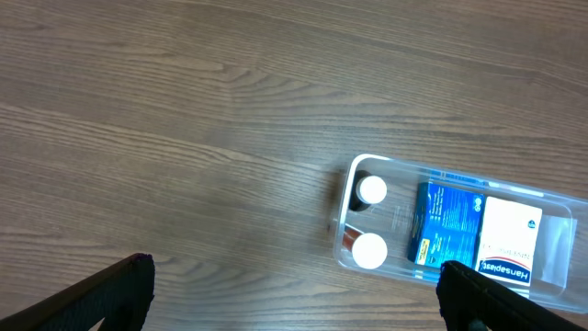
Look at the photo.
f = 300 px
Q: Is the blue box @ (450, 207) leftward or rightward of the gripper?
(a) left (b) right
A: b
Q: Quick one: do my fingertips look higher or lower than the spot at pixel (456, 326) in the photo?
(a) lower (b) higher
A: b
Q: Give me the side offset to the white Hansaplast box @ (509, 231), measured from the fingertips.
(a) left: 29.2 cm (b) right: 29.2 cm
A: b
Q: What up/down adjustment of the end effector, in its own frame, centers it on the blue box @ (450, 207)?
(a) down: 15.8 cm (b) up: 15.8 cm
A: a
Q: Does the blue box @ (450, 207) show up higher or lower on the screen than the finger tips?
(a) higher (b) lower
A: a
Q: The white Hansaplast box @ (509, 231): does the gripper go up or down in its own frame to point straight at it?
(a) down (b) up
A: a
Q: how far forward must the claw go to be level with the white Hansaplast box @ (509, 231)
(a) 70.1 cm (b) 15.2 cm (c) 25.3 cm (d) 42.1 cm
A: c
